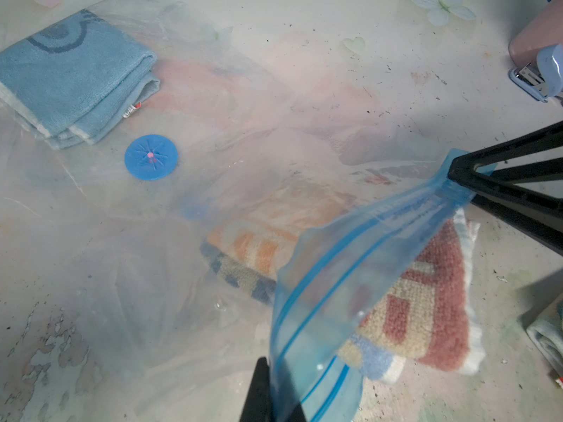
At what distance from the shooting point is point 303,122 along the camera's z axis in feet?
0.979

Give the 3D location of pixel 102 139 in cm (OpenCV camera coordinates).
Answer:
(-19.5, -7.2, 25.3)

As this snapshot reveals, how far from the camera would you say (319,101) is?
31.3 cm

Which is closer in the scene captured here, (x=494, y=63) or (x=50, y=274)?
(x=50, y=274)

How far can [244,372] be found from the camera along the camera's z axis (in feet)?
0.656

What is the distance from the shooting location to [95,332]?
194 millimetres

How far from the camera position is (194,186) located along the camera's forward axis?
25.1cm

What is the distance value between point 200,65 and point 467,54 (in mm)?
392

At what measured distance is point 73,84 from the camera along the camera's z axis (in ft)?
0.809

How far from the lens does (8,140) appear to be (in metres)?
0.238

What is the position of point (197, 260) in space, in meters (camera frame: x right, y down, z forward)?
(-0.082, 0.046, 0.226)

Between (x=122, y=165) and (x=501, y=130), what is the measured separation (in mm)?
477

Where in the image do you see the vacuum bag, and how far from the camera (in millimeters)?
(145, 262), 219 millimeters

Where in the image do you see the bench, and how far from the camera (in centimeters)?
(397, 72), 34.9 centimeters

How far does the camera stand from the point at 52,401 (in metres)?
0.174

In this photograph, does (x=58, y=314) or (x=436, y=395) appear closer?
(x=58, y=314)

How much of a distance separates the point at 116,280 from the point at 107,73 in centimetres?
20.8

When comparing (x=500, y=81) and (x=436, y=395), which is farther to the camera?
(x=500, y=81)

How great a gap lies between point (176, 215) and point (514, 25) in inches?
23.21
